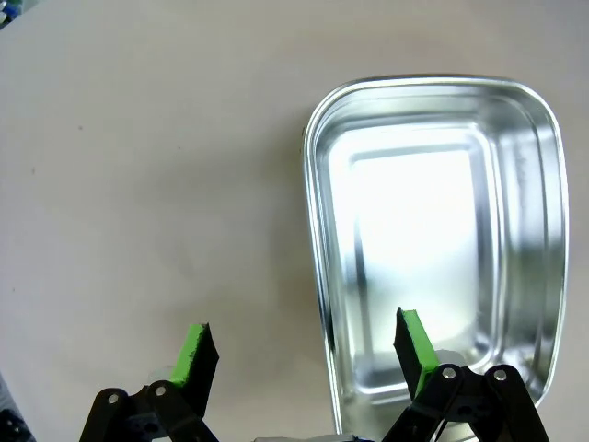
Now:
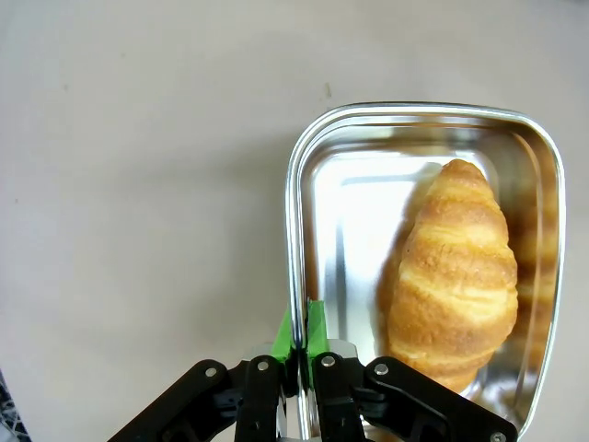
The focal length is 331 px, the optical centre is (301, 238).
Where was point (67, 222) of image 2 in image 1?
[64, 309]
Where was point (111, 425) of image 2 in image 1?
out of view
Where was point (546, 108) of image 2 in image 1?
[568, 101]
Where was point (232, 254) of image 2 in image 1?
[233, 330]
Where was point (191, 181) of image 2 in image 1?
[176, 259]
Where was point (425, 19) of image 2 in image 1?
[416, 18]
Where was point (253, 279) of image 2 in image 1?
[259, 352]
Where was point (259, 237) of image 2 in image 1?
[258, 309]
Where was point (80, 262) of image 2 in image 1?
[85, 347]
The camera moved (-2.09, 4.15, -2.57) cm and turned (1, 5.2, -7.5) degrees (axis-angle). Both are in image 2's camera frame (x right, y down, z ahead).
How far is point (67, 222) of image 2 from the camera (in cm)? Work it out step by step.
Match in image 1: (64, 309)
Lens distortion: too large to triangulate
Estimated depth: about 19.8 cm
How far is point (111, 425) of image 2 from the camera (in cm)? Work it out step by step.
Match in image 1: out of view, so can't triangulate
Estimated depth: about 22.1 cm
